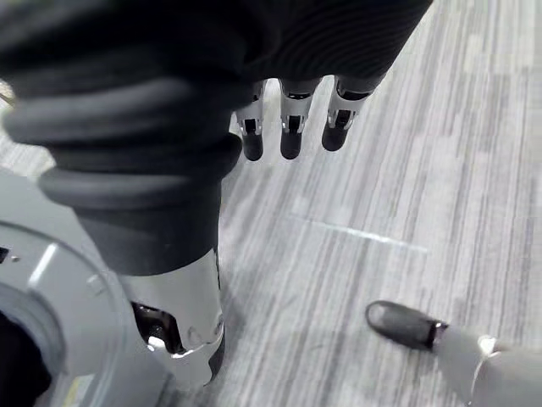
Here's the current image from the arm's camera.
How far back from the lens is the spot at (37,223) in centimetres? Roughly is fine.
30
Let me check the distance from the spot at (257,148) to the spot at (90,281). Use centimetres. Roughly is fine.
32
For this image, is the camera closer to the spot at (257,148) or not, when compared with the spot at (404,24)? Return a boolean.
False
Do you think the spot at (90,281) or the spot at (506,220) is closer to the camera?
spot at (90,281)
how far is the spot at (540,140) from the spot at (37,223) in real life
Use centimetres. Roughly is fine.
95
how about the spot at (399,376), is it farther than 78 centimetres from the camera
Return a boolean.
False
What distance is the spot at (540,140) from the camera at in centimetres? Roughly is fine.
57
